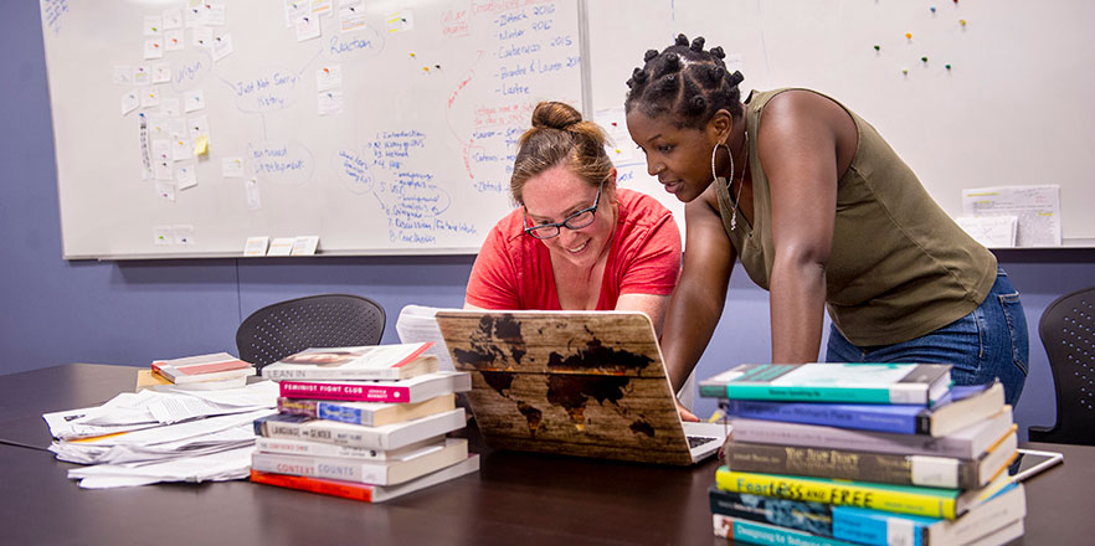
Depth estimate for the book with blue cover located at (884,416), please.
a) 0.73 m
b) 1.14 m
b) 1.14 m
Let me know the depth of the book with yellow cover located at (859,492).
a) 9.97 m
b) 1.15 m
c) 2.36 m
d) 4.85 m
b) 1.15 m
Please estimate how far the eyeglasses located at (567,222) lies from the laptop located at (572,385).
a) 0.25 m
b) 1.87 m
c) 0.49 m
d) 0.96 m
c) 0.49 m
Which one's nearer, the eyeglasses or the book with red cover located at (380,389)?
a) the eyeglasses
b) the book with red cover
b) the book with red cover
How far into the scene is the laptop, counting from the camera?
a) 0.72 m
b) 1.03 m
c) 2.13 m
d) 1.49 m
d) 1.49 m
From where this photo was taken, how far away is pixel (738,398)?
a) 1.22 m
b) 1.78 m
a) 1.22 m
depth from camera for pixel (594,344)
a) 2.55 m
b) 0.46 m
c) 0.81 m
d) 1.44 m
d) 1.44 m
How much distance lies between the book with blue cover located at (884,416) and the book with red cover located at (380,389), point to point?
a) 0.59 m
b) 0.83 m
a) 0.59 m
